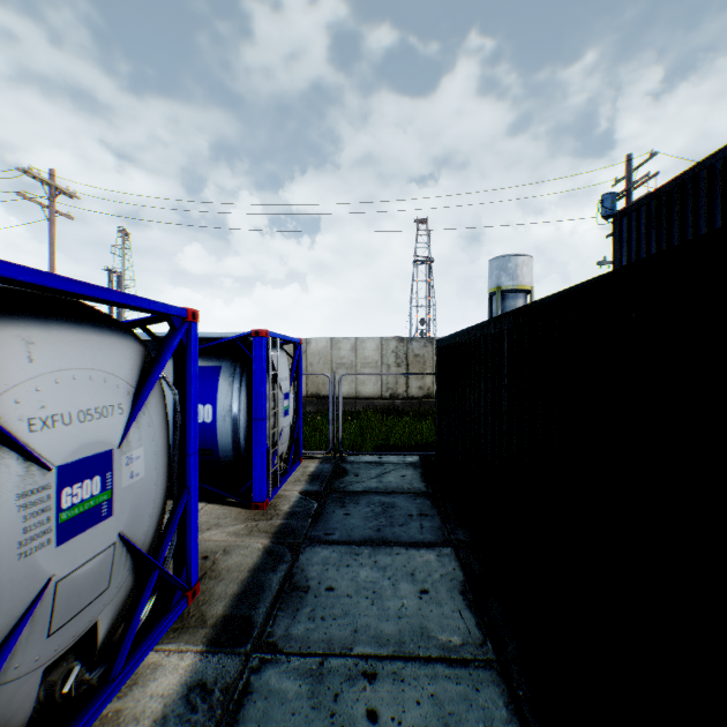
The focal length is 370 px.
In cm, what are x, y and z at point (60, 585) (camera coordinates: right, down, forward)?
(-187, 137, 230)

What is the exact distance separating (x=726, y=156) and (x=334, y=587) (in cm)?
871

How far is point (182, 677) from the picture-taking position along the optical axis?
115 inches

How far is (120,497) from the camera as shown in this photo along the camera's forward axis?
2.81 meters

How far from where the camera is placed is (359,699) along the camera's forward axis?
2715 mm

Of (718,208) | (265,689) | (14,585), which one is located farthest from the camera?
(718,208)

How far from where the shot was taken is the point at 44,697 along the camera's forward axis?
97.6 inches

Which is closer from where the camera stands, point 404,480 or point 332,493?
point 332,493

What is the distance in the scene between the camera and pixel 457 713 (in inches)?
103

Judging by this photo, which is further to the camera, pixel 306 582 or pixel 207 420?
pixel 207 420

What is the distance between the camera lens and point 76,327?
2.62 meters

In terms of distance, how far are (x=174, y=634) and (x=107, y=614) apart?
31.0 inches

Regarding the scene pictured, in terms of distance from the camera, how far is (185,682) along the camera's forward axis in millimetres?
2870

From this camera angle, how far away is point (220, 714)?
2606 millimetres

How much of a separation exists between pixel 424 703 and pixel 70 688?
242 cm

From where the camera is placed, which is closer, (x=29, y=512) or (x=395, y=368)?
(x=29, y=512)

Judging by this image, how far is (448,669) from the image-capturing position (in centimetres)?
297

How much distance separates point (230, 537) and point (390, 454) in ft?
15.6

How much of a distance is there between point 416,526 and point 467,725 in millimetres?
3012

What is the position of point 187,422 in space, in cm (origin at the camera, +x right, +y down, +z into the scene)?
(-182, 62, 384)

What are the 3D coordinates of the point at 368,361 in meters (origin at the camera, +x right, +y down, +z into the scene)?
(0.25, -0.06, 17.81)

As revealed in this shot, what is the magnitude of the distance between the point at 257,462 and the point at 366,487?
225 centimetres

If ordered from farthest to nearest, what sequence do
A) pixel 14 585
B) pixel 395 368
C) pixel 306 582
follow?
1. pixel 395 368
2. pixel 306 582
3. pixel 14 585
